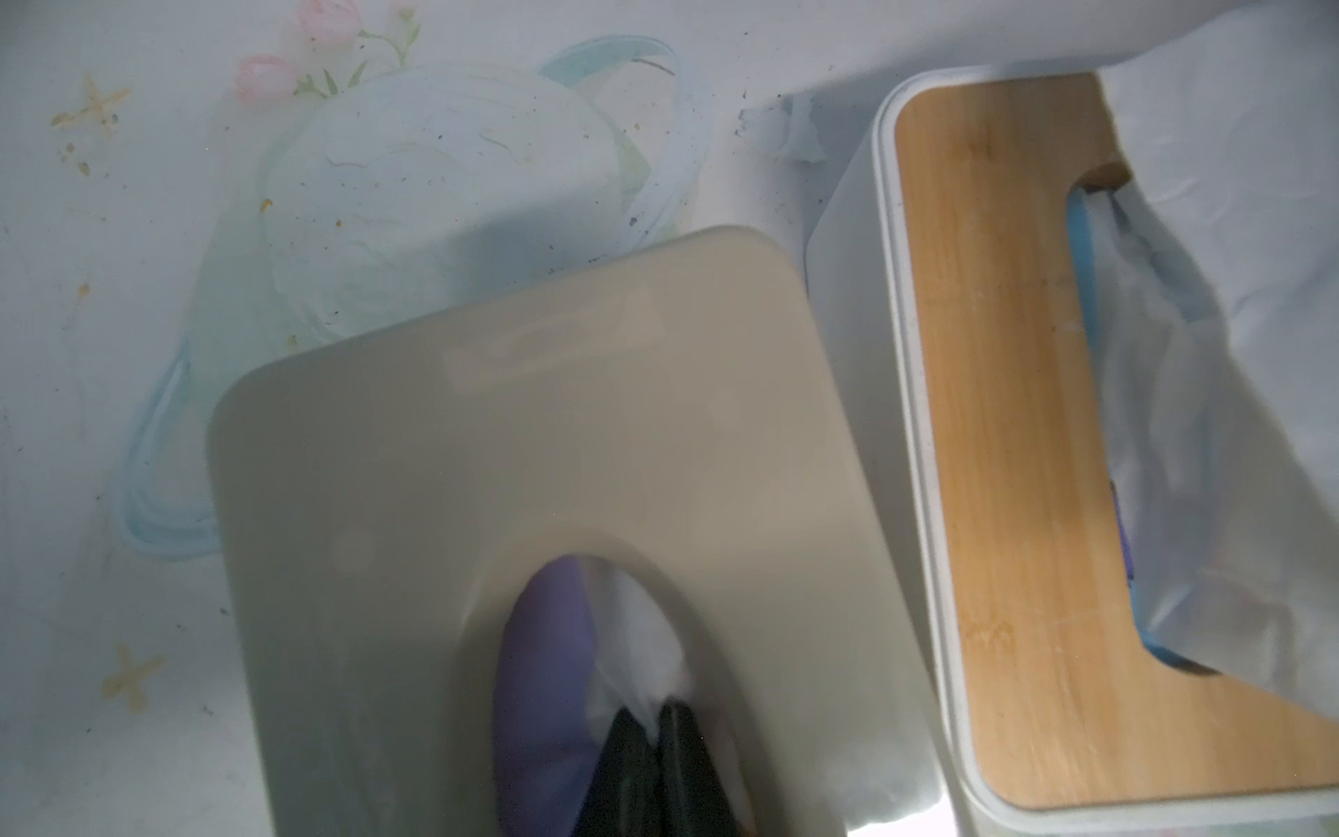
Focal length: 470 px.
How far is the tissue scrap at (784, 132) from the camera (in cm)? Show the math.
Real size ~ 2.7 cm
Opposite edges: (749, 141), (814, 126)
Size in the image = sqrt((814 - 749)**2 + (141 - 126)**2) = 67 px
Depth = focal length * real size / size in the image = 470 * 2.7 / 67 = 18.9 cm
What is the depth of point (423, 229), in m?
0.188
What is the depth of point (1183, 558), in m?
0.105
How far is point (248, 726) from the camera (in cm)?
17.0
